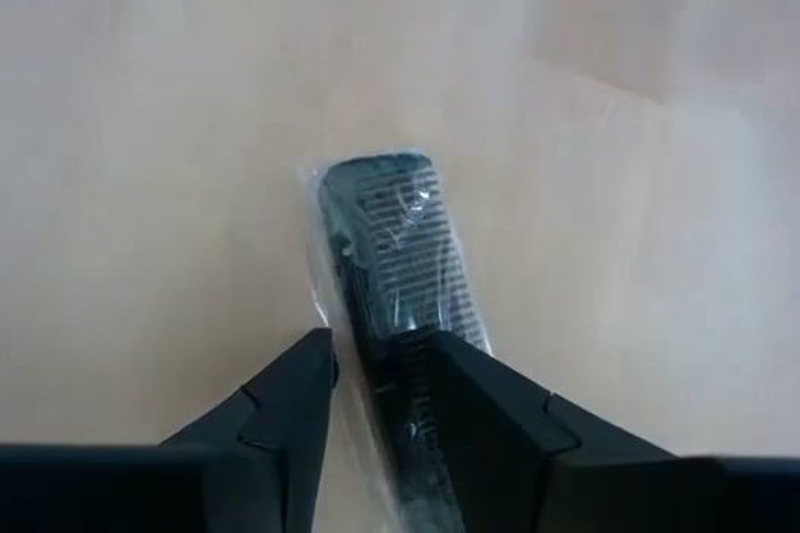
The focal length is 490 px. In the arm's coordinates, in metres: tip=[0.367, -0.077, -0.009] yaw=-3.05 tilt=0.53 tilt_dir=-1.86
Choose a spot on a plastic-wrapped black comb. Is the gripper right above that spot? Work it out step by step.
Plastic-wrapped black comb: pixel (392, 275)
Going straight down, the gripper lands at: (377, 350)
Gap right in the image ≈ 0.000 m
Gap up in the image ≈ 0.016 m
Image right, in the arm's axes = (cos(yaw), sin(yaw)) = (cos(-3.05), sin(-3.05)) = (-0.996, -0.091)
Image up, in the arm's axes = (-sin(yaw), cos(yaw)) = (0.091, -0.996)
Move = gap right × image right + gap up × image up = 0.000 × (-0.996, -0.091) + 0.016 × (0.091, -0.996) = (0.001, -0.016) m
Target = tip + move = (0.367, -0.077) + (0.001, -0.016) = (0.368, -0.093) m
Length of the move = √(0.001² + (-0.016)²) = 0.016 m
Lined up (within 0.02 m)? 0.016 < 0.02, so yes
